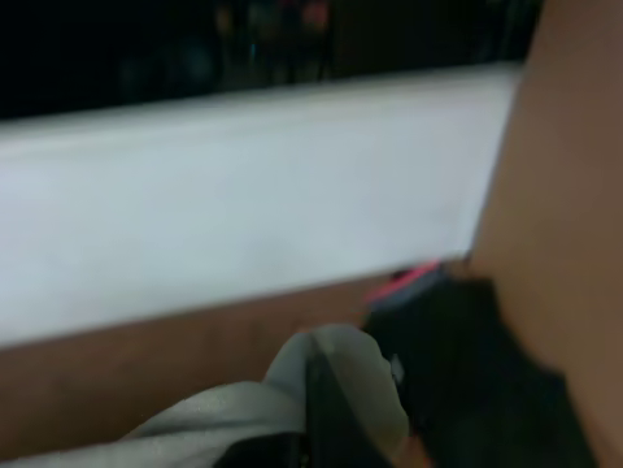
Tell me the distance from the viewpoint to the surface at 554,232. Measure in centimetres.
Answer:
63.8 centimetres.
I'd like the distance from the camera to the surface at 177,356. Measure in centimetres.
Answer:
72.1 centimetres.
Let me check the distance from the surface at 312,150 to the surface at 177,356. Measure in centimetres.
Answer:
41.8 centimetres.
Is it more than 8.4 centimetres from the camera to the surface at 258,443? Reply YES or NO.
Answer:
NO.
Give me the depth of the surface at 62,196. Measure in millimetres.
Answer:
600 millimetres.
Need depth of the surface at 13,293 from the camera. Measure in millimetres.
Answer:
676 millimetres.
